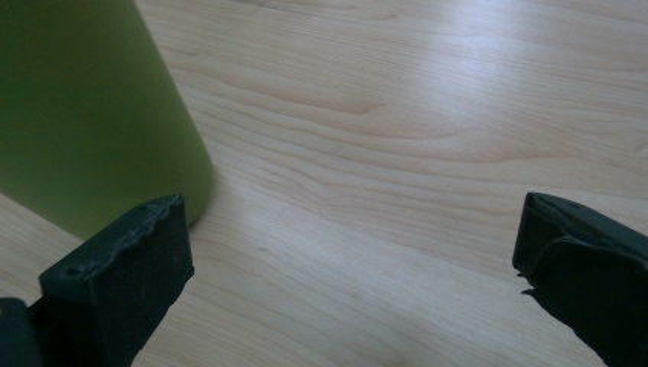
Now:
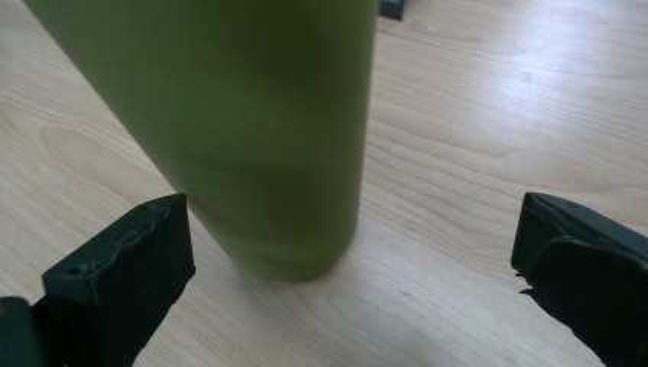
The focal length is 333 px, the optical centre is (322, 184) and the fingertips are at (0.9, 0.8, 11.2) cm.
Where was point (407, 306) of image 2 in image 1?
[265, 262]
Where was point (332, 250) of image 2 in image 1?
[192, 216]
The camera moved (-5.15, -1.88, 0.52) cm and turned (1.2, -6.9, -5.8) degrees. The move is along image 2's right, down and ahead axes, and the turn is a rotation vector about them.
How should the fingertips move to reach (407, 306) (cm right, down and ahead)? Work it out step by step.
Same point in image 1: (265, 262)
Lens distortion: small
Without the rotation = (265, 262) rotated by (-1.2, 6.9, 5.8) degrees = (298, 264)
Disparity in x = 298 - 407 = -109 px
Pixels from centre = 298 - 322 = -24 px
Depth = (focal length × move right - pixels from centre × move ahead) / disparity = (333 × (-5.15) - (-24) × 0.52) / (-109) = (-1714.95 - (-12.48)) / (-109) = -1702.47 / (-109) = 15.6 cm
Right of the camera = (x - centre x) × depth / focal length = (407 - 322) × 15.6 / 333 = 4.0 cm
Down from the camera = (y - centre y) × depth / focal length = (306 - 184) × 15.6 / 333 = 5.7 cm
Offset = (right, down, depth) - fingertips = (4.0, 5.7, 15.6) - (0.9, 0.8, 11.2) = (3.1, 4.9, 4.4) cm
Would closing now pinch that exact spot? no
